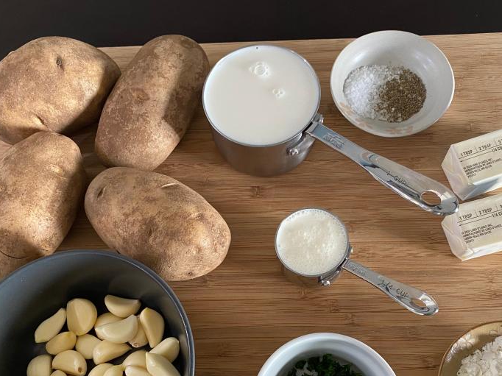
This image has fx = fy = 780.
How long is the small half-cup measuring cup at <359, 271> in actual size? My estimate is 4.6 inches.
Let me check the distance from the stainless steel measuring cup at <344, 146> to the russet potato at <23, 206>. approx 8.7 inches
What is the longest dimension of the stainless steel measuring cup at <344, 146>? around 7.0 inches
